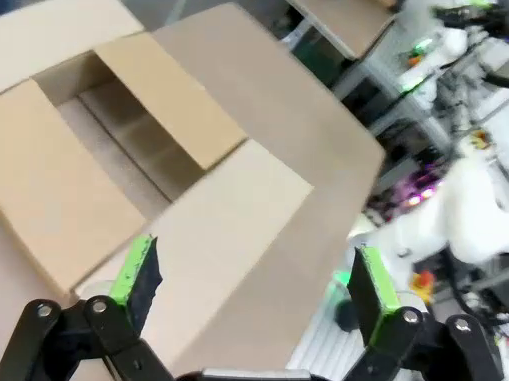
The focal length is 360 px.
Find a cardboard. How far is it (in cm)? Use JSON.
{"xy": [218, 231], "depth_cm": 44.6}
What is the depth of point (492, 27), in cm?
46.0
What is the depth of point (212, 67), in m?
0.761
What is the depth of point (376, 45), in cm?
169.6
